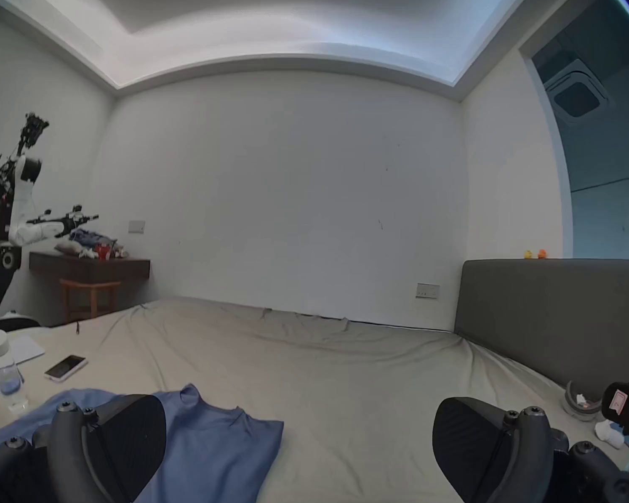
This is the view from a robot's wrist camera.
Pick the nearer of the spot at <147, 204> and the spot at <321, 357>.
The spot at <321, 357>
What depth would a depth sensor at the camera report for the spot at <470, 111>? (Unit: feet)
~4.7 ft
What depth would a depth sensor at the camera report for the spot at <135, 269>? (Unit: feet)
~4.4 ft
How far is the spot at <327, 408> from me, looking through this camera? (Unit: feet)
~1.6 ft
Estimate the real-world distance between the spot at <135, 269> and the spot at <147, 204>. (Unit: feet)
~1.7 ft
